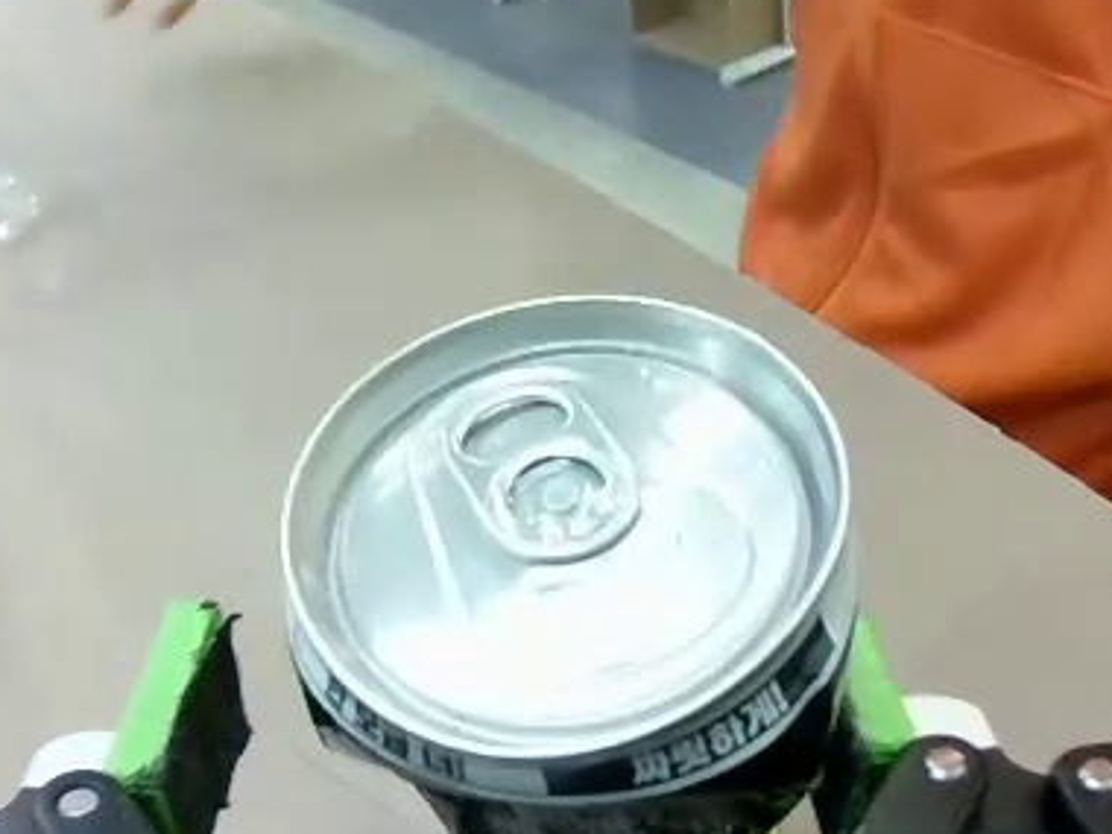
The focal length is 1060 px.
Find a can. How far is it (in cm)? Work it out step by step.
Position in the image: (572, 560)
Edge pixels: (291, 626), (850, 626)
Size in pixels = 850 - 291 = 559 px
Physical size ≈ 5.2 cm
Depth = focal length · physical size / size in pixels = 1060 · 5.2 / 559 = 9.9 cm
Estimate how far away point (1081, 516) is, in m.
0.234
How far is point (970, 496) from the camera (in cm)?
24.8
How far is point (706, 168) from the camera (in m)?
2.341
